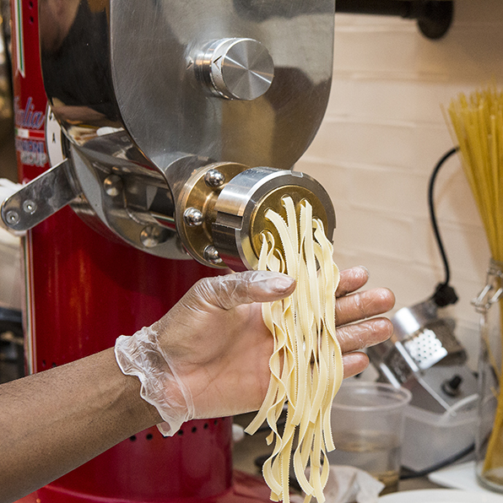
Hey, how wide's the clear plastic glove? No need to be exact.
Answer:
0.1 m
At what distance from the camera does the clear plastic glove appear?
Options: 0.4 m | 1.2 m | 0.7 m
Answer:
1.2 m
